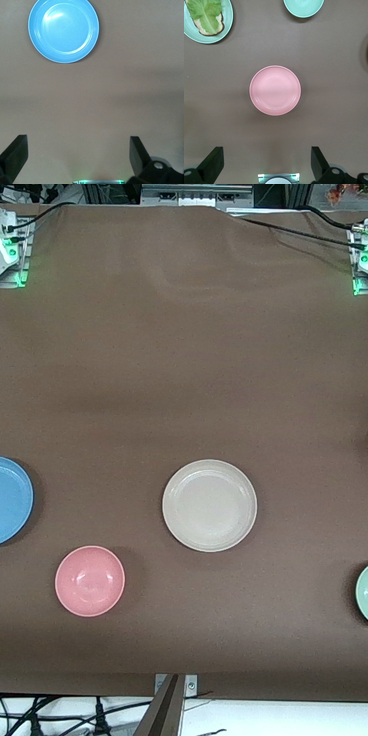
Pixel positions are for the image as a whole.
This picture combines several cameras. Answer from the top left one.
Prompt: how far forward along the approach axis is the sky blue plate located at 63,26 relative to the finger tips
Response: Roughly 35.7 centimetres.

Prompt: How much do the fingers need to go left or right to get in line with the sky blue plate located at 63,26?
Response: 6.6 centimetres to the left.

